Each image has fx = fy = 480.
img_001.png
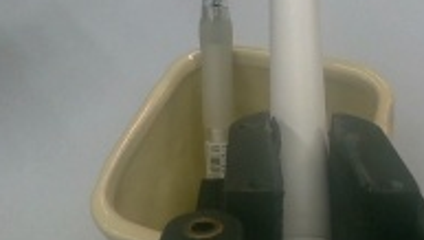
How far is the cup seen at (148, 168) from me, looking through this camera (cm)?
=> Approximately 17.1 cm.
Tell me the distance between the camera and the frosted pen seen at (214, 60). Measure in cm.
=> Maybe 17.3 cm.
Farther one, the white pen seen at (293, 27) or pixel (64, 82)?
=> It's pixel (64, 82).
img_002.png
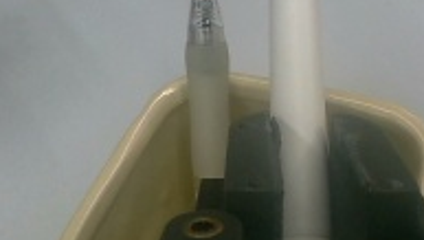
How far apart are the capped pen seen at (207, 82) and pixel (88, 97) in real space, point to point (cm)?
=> Best guess: 18.0 cm.
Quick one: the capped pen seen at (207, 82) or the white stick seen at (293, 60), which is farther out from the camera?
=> The capped pen is farther.
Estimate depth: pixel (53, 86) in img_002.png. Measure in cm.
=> Maybe 30.9 cm.
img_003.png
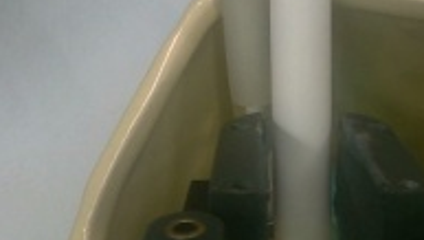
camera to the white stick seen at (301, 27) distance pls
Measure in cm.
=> It's about 9.5 cm away.
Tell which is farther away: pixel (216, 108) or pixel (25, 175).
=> Pixel (25, 175) is further away.
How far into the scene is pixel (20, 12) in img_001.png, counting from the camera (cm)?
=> It's 41.5 cm away.
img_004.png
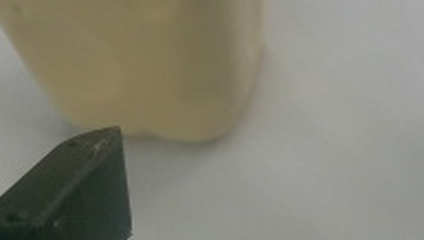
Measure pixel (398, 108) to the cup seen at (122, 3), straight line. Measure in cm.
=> Best guess: 12.6 cm.
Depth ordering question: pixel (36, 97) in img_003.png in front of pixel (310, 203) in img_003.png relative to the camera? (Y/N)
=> N
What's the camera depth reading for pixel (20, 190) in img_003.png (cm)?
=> It's 23.6 cm away.
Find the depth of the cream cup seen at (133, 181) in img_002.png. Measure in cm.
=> Roughly 13.4 cm.
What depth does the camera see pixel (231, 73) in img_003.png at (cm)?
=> That's 10.9 cm.
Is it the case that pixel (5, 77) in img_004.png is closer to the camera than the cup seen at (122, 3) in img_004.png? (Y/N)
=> N
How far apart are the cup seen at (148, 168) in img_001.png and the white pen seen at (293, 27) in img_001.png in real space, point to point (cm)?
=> Best guess: 8.2 cm.
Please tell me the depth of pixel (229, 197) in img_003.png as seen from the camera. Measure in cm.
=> Around 7.7 cm.
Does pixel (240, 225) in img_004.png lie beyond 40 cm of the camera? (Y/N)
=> N
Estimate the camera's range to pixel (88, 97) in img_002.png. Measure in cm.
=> That's 29.7 cm.
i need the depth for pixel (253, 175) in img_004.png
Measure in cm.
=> About 19.0 cm.
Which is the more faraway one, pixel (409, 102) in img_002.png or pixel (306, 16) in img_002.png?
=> Pixel (409, 102) in img_002.png is further away.
